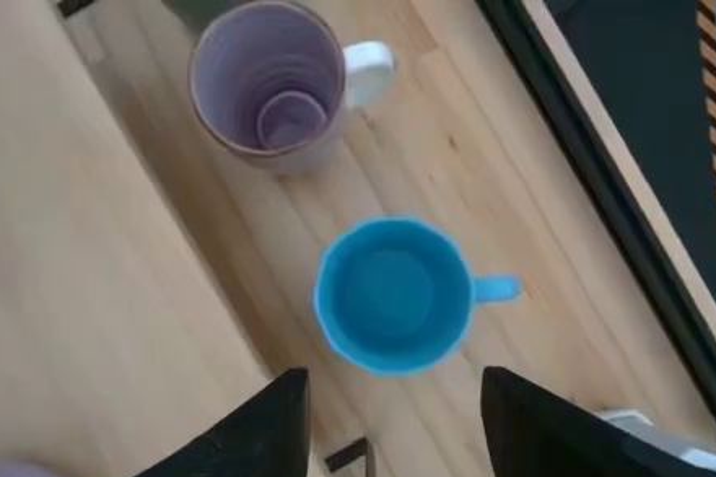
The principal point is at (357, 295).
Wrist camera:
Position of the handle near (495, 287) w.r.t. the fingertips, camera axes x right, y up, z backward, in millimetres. (70, 23, -193)
